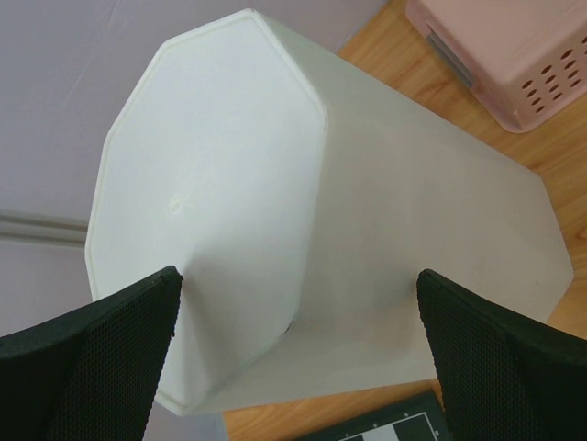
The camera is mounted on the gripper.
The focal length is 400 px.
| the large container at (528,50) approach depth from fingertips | 19.1 cm |
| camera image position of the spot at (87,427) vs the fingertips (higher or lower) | Lower |
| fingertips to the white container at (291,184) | 4.4 cm |
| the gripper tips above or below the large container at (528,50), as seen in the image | Below |
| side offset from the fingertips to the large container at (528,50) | Right: 15.7 cm |
